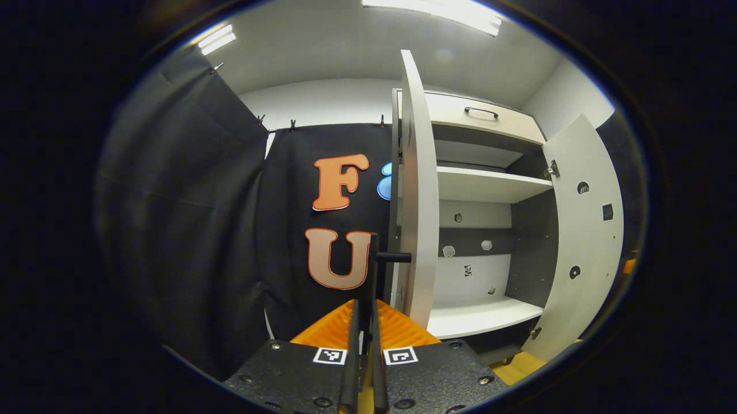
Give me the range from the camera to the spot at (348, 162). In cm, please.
~71.2 cm.

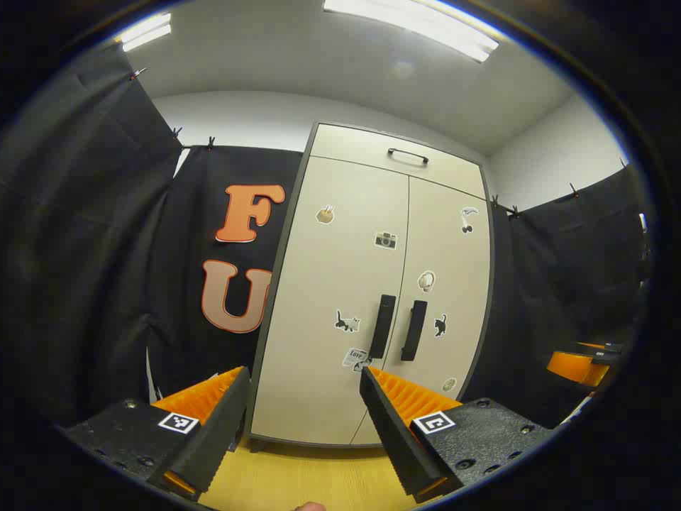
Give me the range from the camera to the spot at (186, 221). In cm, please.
~84.3 cm.

